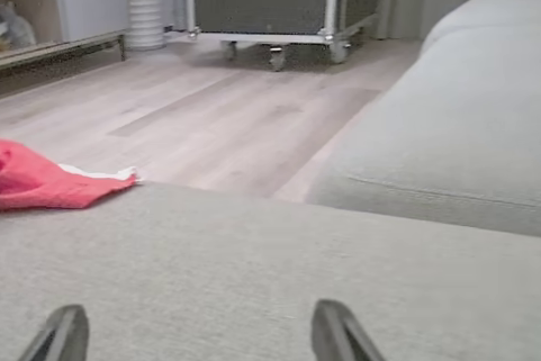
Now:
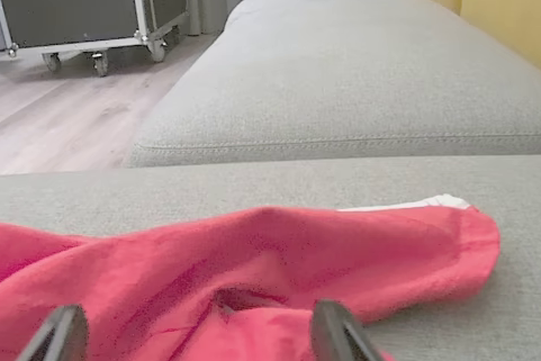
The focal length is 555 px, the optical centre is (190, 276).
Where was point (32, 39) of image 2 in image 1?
[214, 26]
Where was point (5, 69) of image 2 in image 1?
[181, 50]
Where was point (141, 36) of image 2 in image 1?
[325, 35]
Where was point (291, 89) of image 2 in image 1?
[534, 137]
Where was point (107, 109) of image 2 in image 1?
[278, 107]
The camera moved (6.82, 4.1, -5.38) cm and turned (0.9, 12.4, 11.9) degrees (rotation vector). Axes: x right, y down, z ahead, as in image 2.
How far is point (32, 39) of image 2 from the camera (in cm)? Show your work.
In image 1: (214, 26)
Lens distortion: small
With the camera's turn undone = (214, 26) rotated by (-0.9, -12.4, -11.9) degrees = (41, 43)
Parallax in x = 41 - 32 = 9 px, too small to triangulate
Depth ~ 270.9 cm
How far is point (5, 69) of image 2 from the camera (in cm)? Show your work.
In image 1: (181, 50)
Lens distortion: small
With the camera's turn undone = (181, 50) rotated by (-0.9, -12.4, -11.9) degrees = (12, 72)
Parallax in x = 12 - 5 = 7 px, too small to triangulate
Depth ~ 325.3 cm
